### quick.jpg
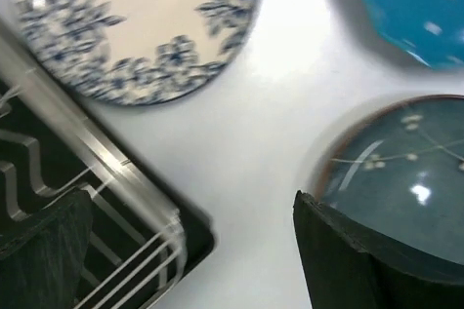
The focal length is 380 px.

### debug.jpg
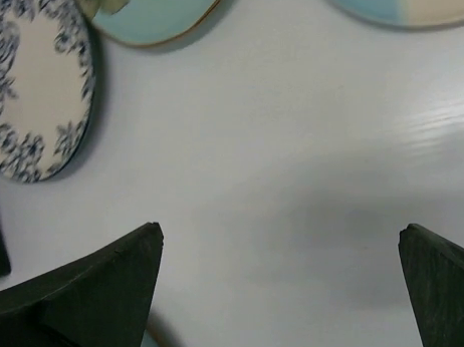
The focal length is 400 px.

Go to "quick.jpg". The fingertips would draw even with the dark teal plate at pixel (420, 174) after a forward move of 5 inches.
